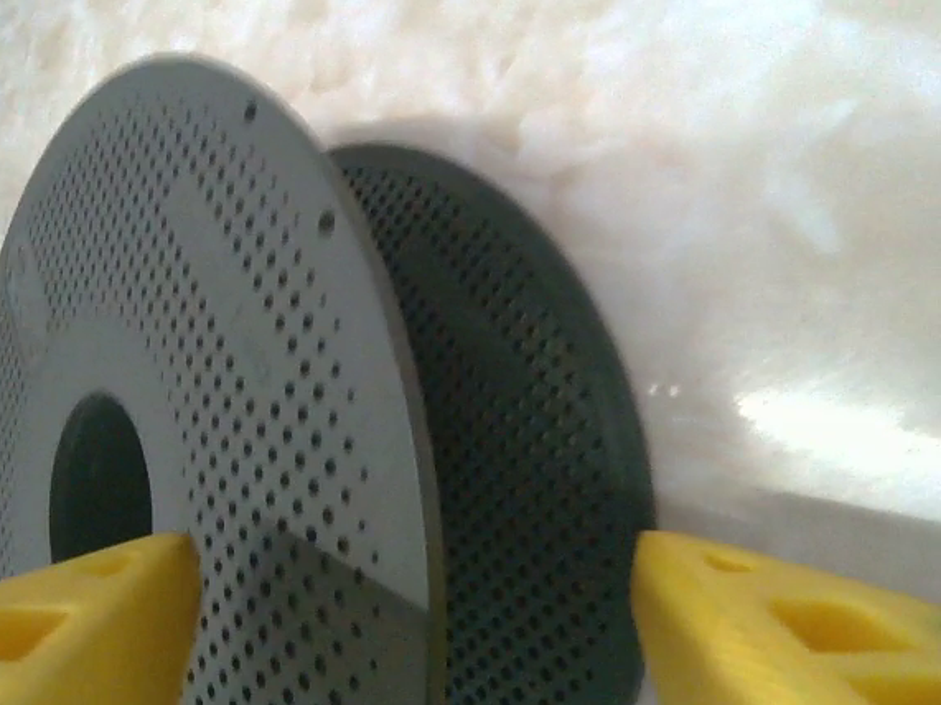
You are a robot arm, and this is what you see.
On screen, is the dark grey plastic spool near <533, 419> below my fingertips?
no
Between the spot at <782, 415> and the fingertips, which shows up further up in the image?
the spot at <782, 415>
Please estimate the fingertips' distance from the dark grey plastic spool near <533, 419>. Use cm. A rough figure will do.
6 centimetres
